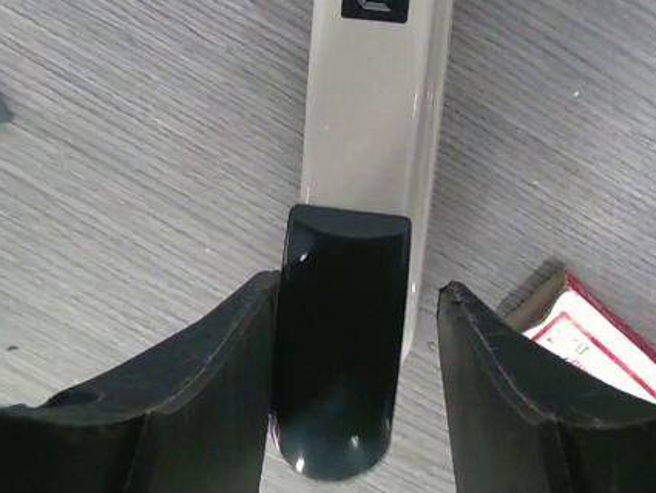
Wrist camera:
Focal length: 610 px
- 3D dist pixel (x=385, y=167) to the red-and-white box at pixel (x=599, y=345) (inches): 3.6
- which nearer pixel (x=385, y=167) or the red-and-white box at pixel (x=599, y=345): pixel (x=385, y=167)
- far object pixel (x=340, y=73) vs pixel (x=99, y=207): pixel (x=99, y=207)
